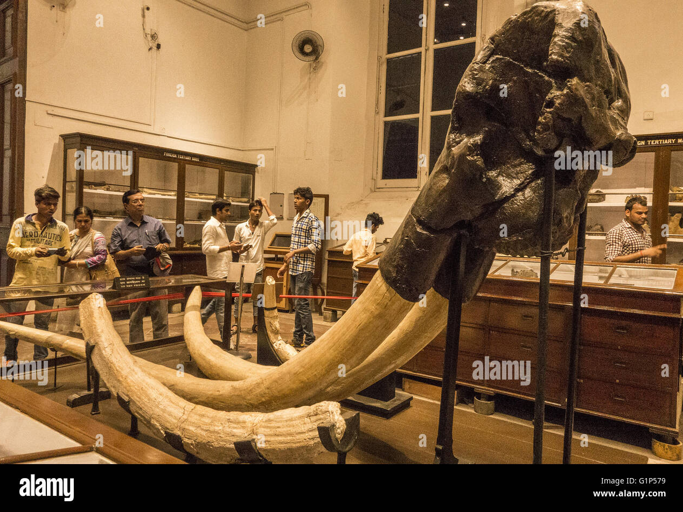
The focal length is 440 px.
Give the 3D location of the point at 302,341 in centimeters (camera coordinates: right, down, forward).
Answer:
(-47, 104, 538)

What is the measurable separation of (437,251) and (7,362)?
3215 millimetres

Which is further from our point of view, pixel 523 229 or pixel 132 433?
pixel 132 433

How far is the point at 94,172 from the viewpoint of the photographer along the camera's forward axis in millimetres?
6767

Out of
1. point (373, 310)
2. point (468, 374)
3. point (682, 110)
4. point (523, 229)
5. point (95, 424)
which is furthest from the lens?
point (682, 110)

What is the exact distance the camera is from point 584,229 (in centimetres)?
132

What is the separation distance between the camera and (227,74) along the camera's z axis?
9764 millimetres

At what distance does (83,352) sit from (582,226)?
267 centimetres

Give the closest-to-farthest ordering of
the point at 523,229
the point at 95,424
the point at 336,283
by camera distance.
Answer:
the point at 523,229
the point at 95,424
the point at 336,283

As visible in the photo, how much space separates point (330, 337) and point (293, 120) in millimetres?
8749

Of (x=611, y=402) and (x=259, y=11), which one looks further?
(x=259, y=11)

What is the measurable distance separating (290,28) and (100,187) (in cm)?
536

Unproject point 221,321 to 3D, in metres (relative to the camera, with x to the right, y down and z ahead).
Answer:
(-1.46, 0.79, 5.35)

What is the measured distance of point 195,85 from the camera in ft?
29.9

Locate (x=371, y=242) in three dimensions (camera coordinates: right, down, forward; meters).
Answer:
(0.46, -0.21, 6.83)

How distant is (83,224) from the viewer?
4.60 meters

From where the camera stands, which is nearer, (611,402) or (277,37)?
(611,402)

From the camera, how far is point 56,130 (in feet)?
22.4

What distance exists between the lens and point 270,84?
32.3 ft

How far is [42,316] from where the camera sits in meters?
3.70

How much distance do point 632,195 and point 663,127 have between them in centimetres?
123

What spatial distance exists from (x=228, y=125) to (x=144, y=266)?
5.92m

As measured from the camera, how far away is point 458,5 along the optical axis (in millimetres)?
8370
